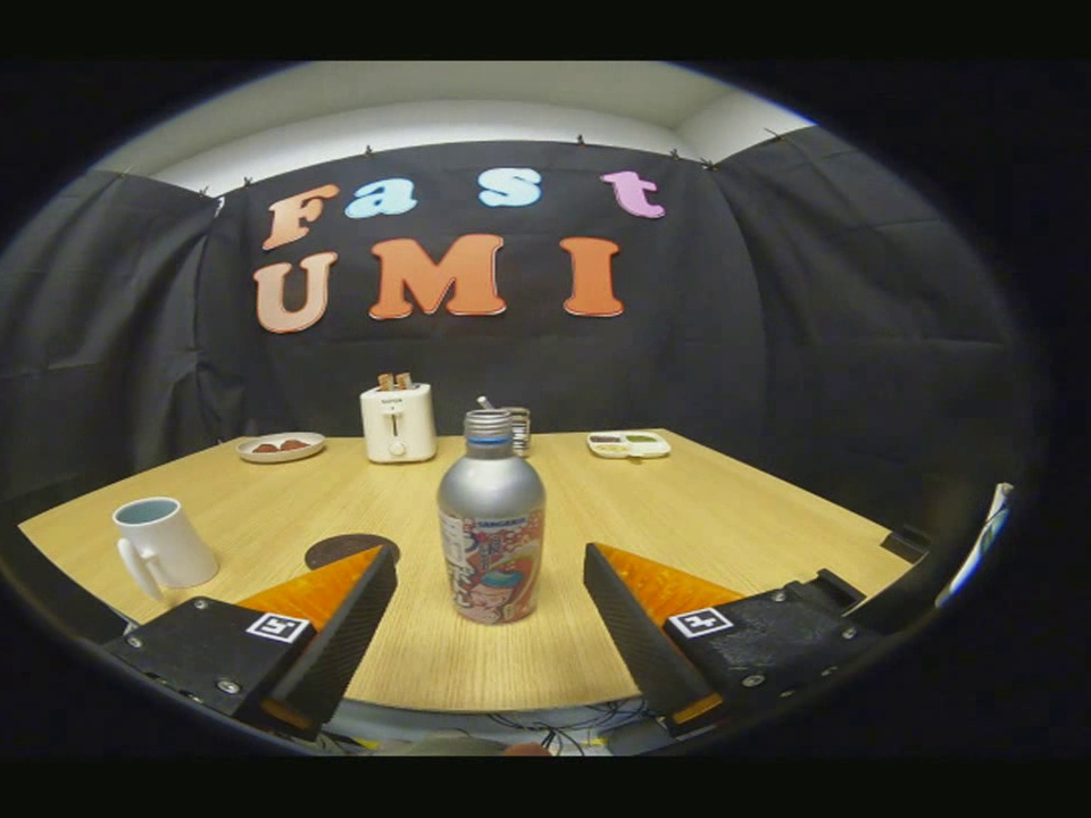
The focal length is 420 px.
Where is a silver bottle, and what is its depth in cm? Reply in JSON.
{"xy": [490, 525], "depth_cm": 17.3}
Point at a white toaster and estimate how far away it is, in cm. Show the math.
Location: (397, 420)
Opposite edges: (362, 428), (434, 420)
Size in the image = sqrt((434 - 362)**2 + (428 - 420)**2) = 72 px
Physical size ~ 11.2 cm
Depth = focal length * physical size / size in the image = 420 * 11.2 / 72 = 65.3 cm
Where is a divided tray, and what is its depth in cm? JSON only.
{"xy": [630, 444], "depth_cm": 65.4}
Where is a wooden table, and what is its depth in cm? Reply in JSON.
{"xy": [705, 512], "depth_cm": 34.8}
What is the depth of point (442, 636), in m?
0.183
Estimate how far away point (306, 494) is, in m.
0.459
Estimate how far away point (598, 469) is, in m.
0.561
